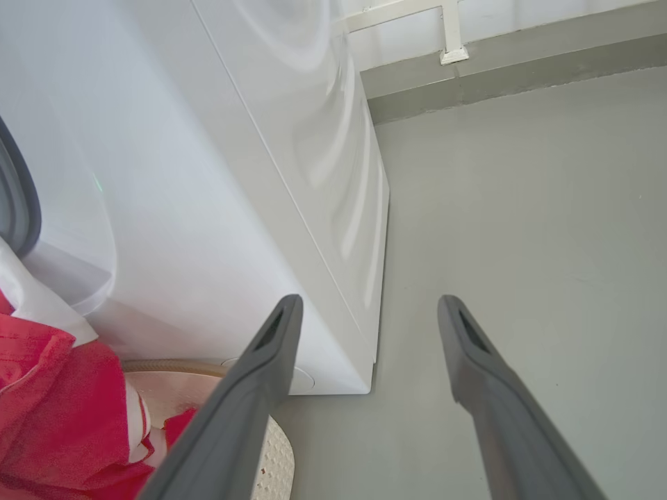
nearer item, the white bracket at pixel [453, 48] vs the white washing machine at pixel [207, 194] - The white washing machine.
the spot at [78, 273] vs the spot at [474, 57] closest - The spot at [78, 273].
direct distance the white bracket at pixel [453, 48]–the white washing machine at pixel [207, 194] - 100.6cm.
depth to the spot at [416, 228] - 64.3cm.
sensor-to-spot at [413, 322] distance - 49.3cm.
